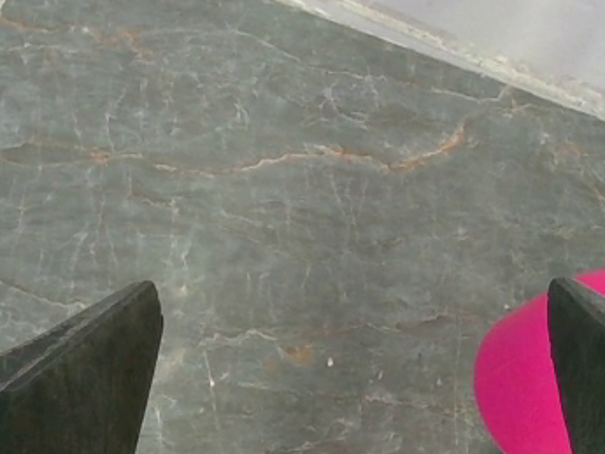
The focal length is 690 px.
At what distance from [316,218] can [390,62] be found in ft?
0.50

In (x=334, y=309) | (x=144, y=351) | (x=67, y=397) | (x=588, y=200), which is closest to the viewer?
(x=67, y=397)

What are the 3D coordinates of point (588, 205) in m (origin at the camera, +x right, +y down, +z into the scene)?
(0.224, -0.016, 0.517)

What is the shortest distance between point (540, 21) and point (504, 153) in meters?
0.10

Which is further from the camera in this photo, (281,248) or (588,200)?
(588,200)

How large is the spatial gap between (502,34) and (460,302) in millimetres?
214

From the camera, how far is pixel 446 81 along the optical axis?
0.54 metres

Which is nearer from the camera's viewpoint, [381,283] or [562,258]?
[381,283]

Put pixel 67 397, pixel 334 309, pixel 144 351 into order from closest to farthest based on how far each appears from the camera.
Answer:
pixel 67 397
pixel 144 351
pixel 334 309

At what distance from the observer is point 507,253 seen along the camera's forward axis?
19.14 inches

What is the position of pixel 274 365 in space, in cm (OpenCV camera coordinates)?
(-1.6, 8.4, 42.1)

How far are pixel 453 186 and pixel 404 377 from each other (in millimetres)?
149

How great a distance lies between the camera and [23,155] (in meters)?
0.44

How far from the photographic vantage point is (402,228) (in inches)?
18.75

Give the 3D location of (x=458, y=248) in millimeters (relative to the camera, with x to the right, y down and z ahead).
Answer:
(111, 15, 479)

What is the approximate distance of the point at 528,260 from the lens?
487 mm

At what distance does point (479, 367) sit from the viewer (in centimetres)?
30.8

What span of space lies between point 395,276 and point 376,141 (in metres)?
0.10

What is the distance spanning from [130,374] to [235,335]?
0.29 m

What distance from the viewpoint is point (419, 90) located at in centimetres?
52.9

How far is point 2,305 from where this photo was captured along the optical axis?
15.97 inches

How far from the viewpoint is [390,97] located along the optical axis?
1.707 ft

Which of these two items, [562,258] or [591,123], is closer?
[562,258]
